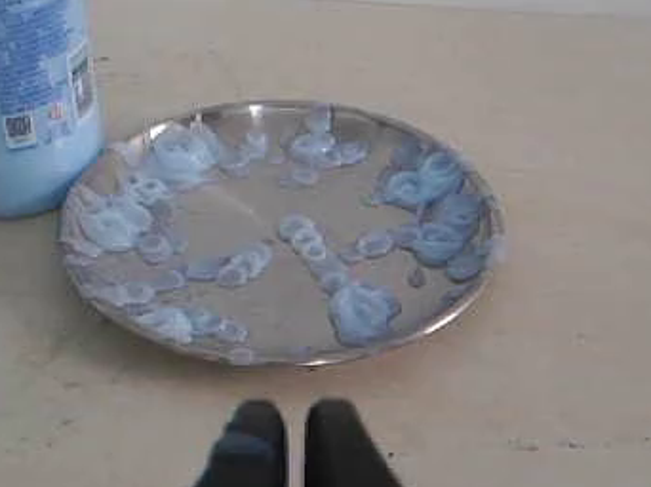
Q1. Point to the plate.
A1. (282, 233)

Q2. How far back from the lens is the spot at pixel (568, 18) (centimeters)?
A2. 66 cm

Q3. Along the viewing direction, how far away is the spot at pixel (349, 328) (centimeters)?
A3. 39 cm

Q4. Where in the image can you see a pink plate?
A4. I can't tell, because I don't see any pink plate.

